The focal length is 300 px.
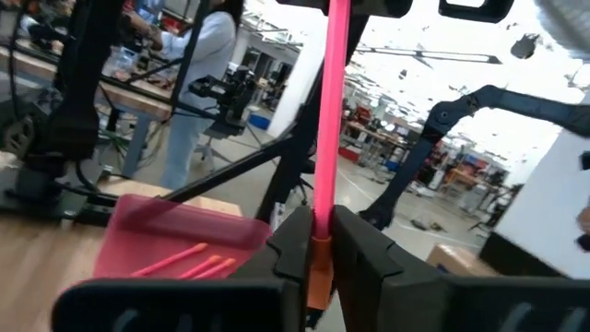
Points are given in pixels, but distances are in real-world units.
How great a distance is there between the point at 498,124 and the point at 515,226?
229.3 centimetres

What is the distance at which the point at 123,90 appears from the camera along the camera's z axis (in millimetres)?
1532

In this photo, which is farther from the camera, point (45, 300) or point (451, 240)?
point (451, 240)

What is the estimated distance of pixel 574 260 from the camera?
2450 millimetres

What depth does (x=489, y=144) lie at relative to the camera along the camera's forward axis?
4.674 metres

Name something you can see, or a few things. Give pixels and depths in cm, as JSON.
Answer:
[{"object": "pink stick", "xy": [329, 110], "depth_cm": 10.2}]

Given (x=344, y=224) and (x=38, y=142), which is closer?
(x=344, y=224)

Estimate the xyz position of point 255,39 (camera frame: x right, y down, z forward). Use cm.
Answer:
(-63.5, -199.0, 457.2)

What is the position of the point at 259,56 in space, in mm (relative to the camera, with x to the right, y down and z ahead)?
(-587, -1747, 4647)

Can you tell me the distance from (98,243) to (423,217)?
5304 mm

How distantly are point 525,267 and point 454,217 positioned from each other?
2.794m

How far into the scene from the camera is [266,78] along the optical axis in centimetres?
473.2

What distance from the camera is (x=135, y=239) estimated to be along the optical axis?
47.7 cm

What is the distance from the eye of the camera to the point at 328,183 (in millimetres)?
101

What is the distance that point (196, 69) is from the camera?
5.420 feet

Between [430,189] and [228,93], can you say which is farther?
[430,189]

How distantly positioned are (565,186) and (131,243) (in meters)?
3.417

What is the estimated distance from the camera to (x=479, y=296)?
36 millimetres
